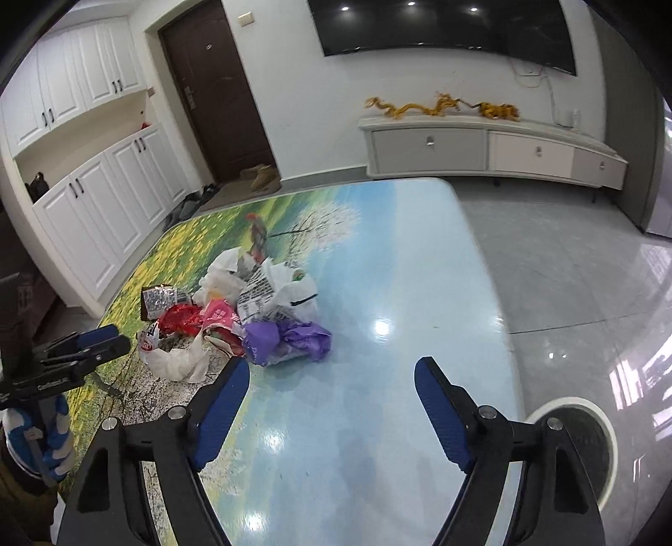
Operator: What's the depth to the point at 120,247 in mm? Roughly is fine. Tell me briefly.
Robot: About 1396mm from the camera.
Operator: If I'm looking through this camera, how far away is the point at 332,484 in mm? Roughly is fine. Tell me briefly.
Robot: About 128mm from the camera.
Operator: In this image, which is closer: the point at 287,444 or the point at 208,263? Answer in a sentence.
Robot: The point at 287,444 is closest.
